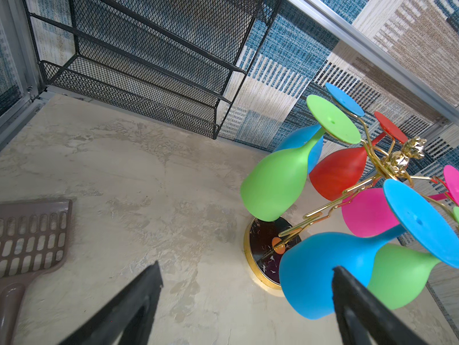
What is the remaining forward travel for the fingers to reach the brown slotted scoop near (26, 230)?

Close to 0.15 m.

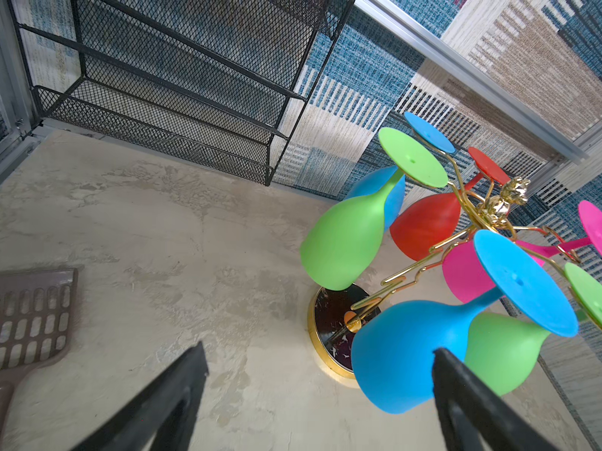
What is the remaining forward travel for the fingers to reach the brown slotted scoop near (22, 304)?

Close to 0.15 m.

